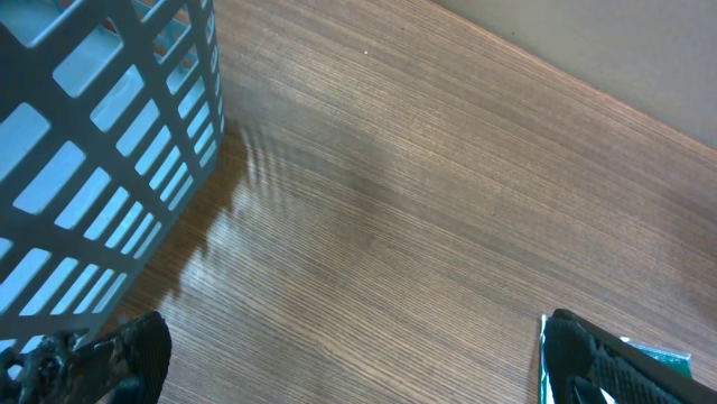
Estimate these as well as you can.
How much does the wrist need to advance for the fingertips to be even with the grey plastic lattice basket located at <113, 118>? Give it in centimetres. 7.4 centimetres
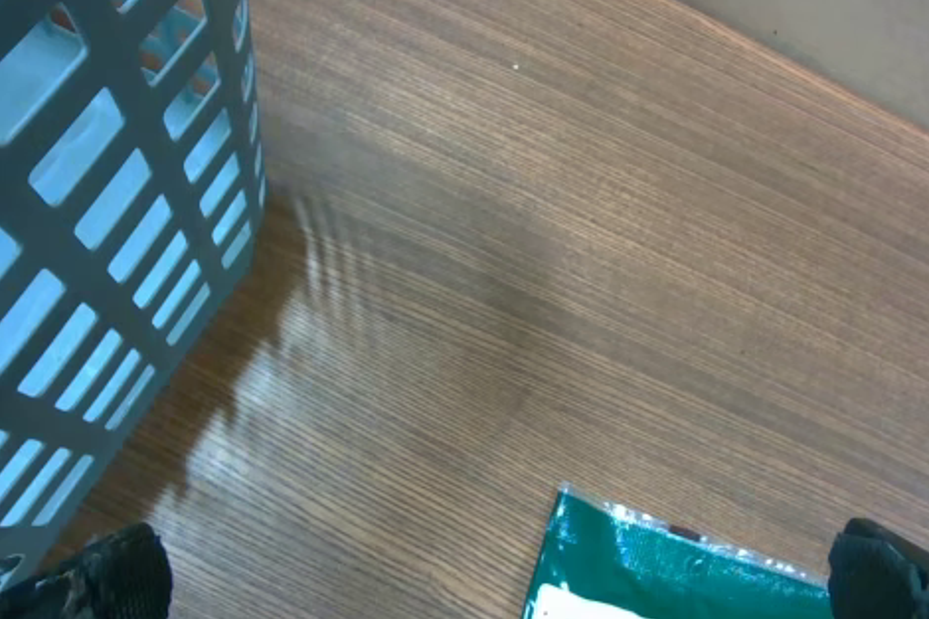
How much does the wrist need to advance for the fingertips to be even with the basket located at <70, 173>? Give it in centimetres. 7.6 centimetres
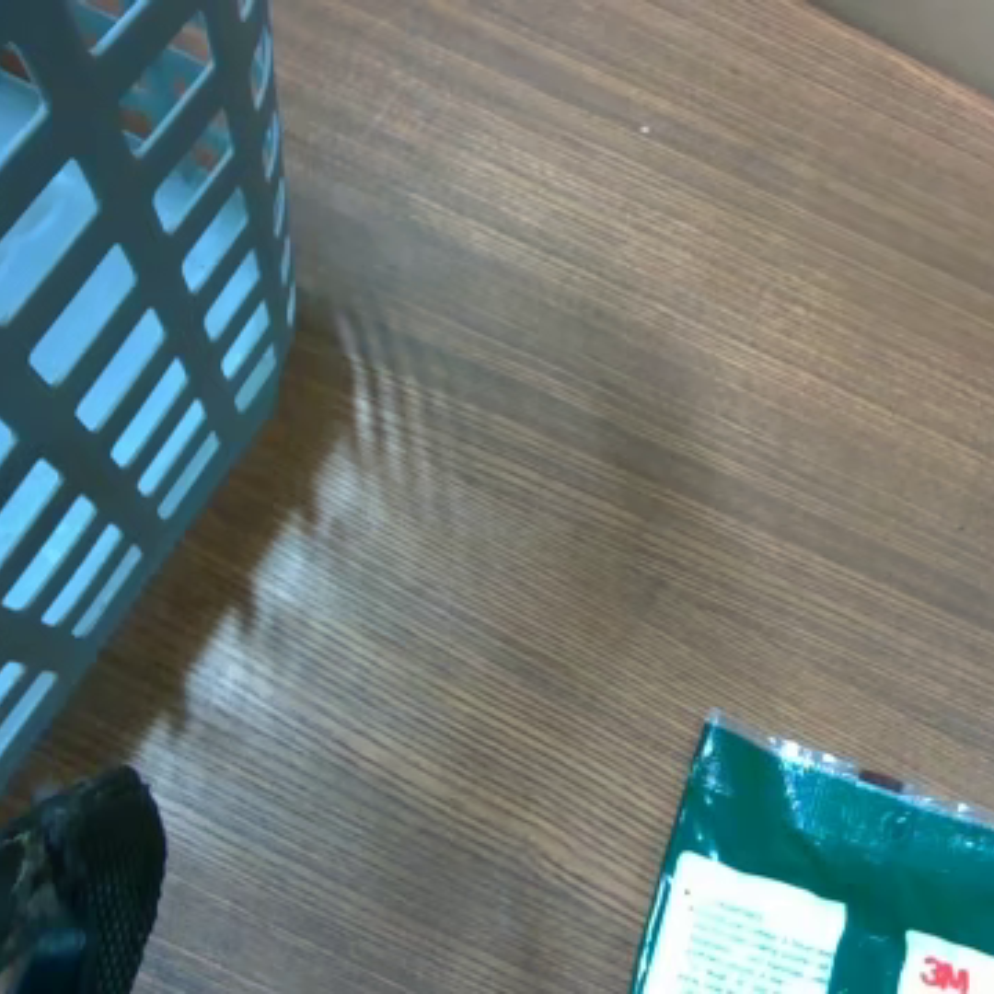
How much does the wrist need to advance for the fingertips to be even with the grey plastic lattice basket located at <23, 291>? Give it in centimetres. 7.5 centimetres
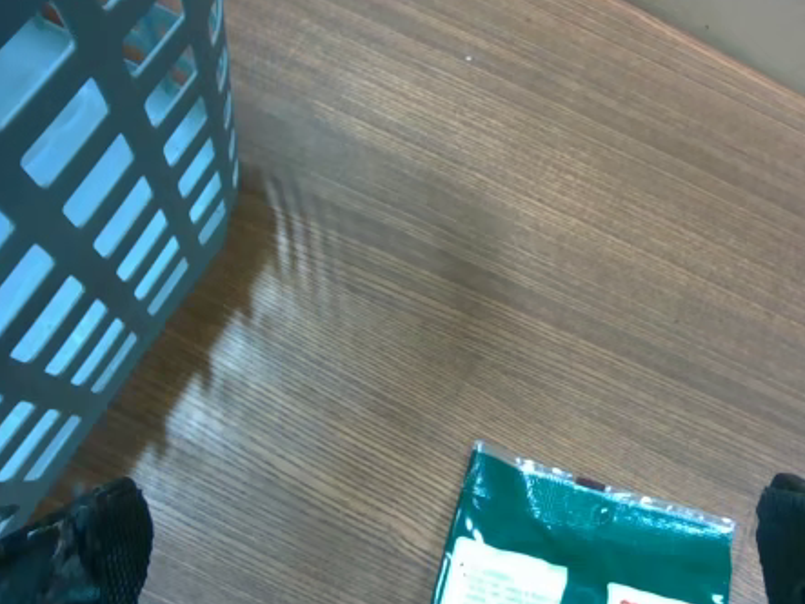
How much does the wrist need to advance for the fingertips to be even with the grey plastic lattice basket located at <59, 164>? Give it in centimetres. 7.5 centimetres
